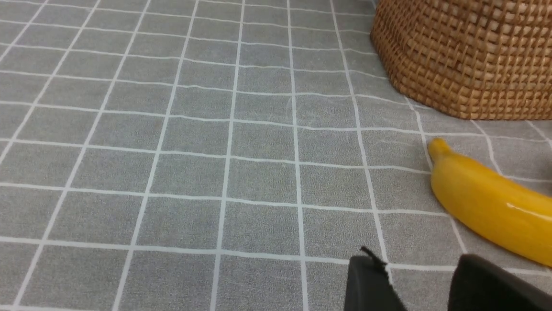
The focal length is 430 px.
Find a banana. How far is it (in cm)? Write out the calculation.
Position in the image: (490, 201)
Endpoints: (475, 233), (505, 177)
Apparent size = sqrt((505 - 475)^2 + (233 - 177)^2) = 64 px
Physical size: about 3.6 cm
Depth = focal length * physical size / apparent size = 430 * 3.6 / 64 = 24.2 cm
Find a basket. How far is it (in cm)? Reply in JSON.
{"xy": [466, 58], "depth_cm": 31.1}
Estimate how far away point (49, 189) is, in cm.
25.8
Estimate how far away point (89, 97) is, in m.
0.32
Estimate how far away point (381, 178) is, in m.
0.29
